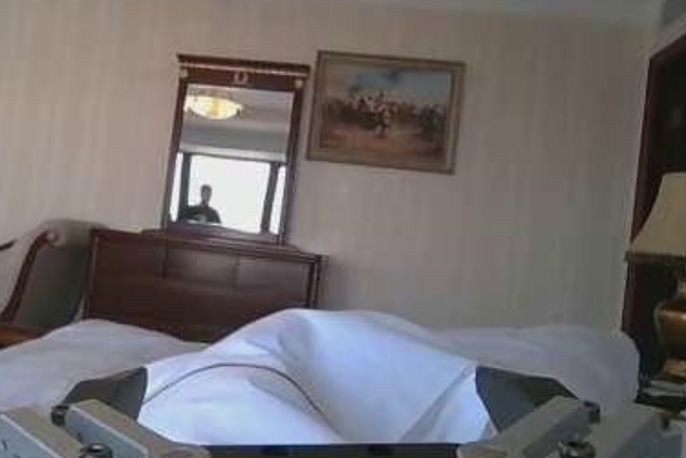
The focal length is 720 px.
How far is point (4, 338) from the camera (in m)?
2.027
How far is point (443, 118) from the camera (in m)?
3.755
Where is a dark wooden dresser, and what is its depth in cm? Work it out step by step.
Location: (187, 288)
Edge pixels: (91, 276), (316, 302)
Apparent size = sqrt((316 - 91)^2 + (302 - 276)^2) = 226 px
Physical size: about 109.0 cm
Distance from the camera = focal length * physical size / apparent size = 720 * 109.0 / 226 = 347.3 cm
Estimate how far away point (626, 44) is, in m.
3.666
